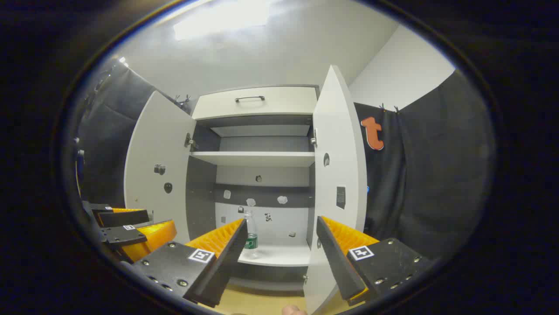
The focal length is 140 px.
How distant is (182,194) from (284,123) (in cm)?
49.5

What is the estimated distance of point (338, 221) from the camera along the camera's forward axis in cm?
21.2

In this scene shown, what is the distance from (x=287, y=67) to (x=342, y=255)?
6.905 feet

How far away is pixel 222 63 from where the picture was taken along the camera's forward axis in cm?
130.5

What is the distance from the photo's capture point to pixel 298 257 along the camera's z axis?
1.524ft

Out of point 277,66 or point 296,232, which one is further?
point 277,66

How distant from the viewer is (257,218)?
27.11 inches

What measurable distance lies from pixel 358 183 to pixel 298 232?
0.658 meters

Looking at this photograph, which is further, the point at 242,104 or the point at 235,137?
the point at 235,137

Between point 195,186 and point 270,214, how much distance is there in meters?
0.414

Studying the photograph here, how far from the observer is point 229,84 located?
1795 millimetres

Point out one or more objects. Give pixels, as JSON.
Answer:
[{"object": "bottle", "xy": [250, 238]}]

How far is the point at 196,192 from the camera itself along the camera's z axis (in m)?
0.499

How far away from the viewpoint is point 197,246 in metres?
0.076

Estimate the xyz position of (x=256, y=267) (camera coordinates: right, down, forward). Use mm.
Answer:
(-99, 516, 433)

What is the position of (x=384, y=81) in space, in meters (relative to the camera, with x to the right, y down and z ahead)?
(1.193, -1.025, 1.026)

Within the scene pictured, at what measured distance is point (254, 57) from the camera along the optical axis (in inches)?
51.30

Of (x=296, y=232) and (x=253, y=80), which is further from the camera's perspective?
(x=253, y=80)
